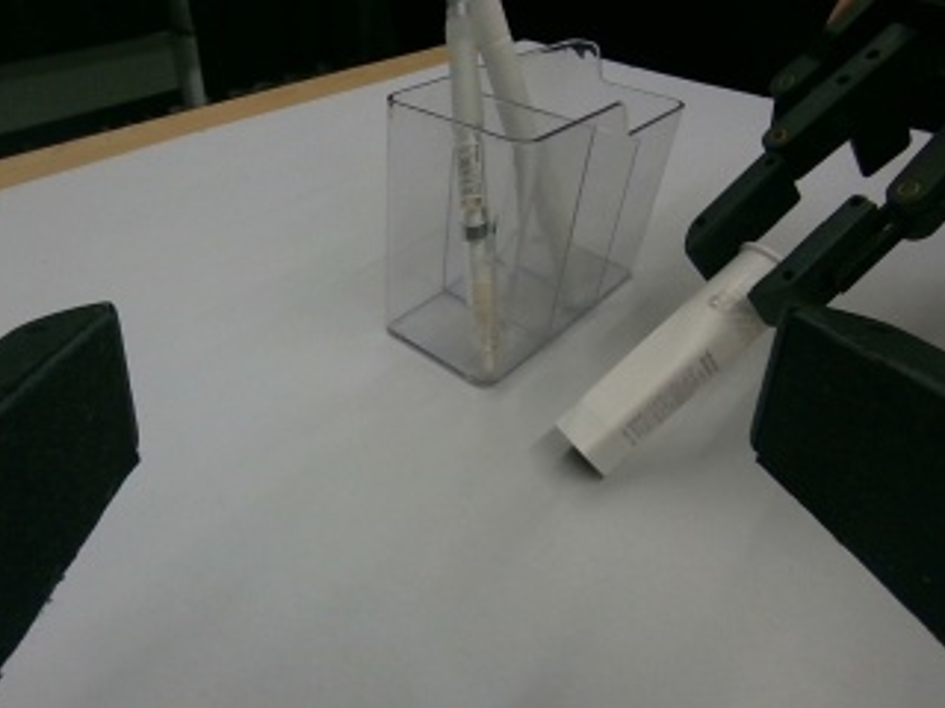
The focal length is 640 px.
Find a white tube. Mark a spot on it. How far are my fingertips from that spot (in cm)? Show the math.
Where the fingertips would meet: pixel (427, 326), depth ≈ 10.8 cm
White tube: pixel (713, 325), depth ≈ 21.2 cm
Forward = object depth - fingertip depth = 21.2 - 10.8 = 10.4 cm
Right of the fingertips ≈ 10.0 cm
Down from the fingertips ≈ -0.5 cm
Straight-line distance = √(forward² + right² + down²) = √(10.4² + 10.0² + (-0.5)²) = 14.4 cm
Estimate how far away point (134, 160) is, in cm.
42.7
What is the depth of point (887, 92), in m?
0.202
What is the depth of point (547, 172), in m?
0.209
